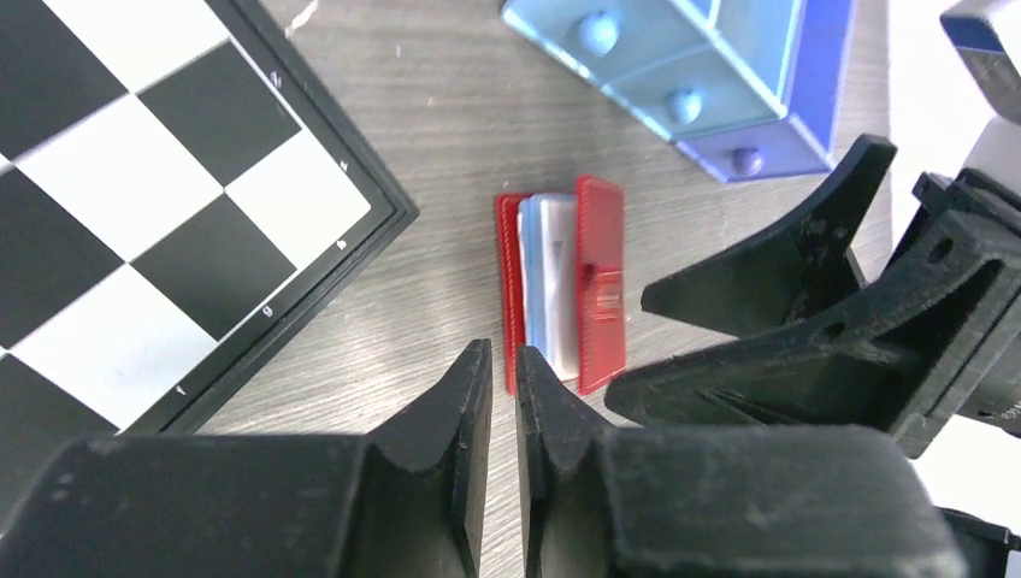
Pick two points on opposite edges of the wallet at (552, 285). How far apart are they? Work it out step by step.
True size ≈ 6.2 cm
Endpoints: (502, 286), (621, 284)
Apparent size = √((621 − 502)² + (286 − 284)²) = 119 px
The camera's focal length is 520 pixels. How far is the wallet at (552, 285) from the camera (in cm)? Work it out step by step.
Depth = focal length × true size ÷ apparent size = 520 × 6.2 ÷ 119 = 27.1 cm
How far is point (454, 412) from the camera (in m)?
0.092
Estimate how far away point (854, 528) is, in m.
0.030
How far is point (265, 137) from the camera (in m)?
0.175
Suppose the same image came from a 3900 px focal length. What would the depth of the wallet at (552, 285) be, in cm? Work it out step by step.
Depth = focal length × true size ÷ apparent size = 3900 × 6.2 ÷ 119 = 203.2 cm
